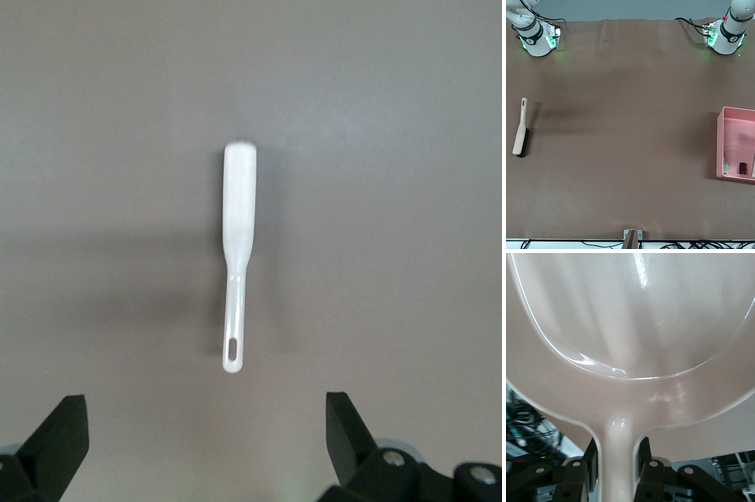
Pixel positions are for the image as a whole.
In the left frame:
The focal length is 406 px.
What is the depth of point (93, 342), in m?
0.587
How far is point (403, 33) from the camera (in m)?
0.483
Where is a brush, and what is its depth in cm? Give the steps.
Pixel: (237, 241)
Opposite edges: (236, 371), (240, 142)
Span in pixels = sqrt((240 - 236)**2 + (371 - 142)**2) = 229 px
Physical span ~ 28.3 cm
Distance from the camera = focal length * physical span / span in pixels = 406 * 28.3 / 229 = 50.2 cm
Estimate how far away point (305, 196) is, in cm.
53.2
